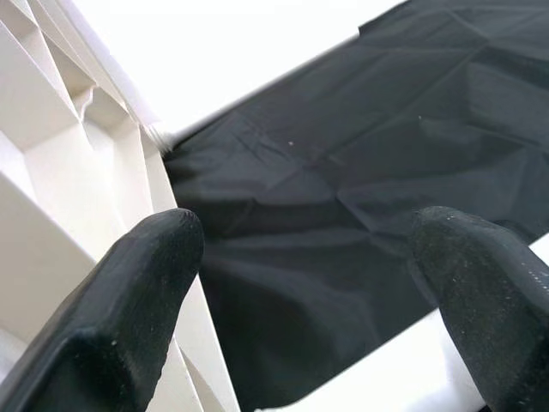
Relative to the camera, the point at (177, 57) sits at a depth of 0.53 m.
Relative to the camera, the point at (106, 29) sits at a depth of 0.48 m.
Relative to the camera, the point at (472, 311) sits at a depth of 0.07 m.
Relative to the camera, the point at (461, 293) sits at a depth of 0.08 m.
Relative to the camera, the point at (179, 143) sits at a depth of 0.54 m.
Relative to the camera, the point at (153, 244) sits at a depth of 0.07 m.
